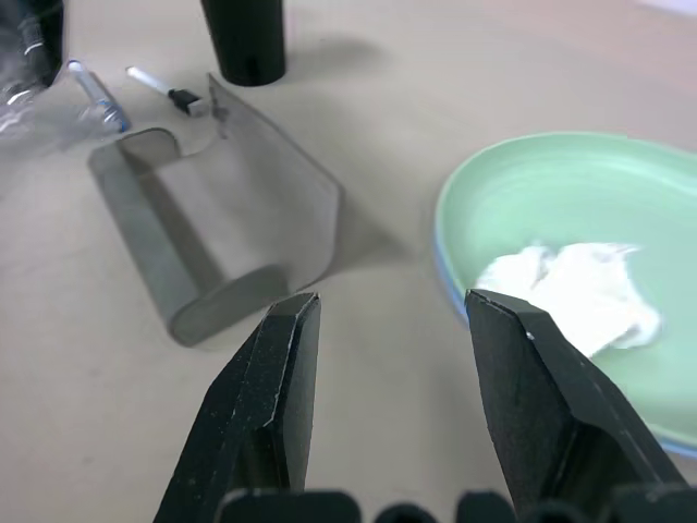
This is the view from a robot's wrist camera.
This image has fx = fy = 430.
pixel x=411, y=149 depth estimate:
29.8 cm
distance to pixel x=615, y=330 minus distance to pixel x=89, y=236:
-7.9 cm
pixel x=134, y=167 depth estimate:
25.2 cm
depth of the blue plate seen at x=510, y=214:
23.6 cm
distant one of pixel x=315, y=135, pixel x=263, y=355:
Pixel x=315, y=135
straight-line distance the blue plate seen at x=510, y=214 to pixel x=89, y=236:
23.8 cm
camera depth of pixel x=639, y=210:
24.5 cm
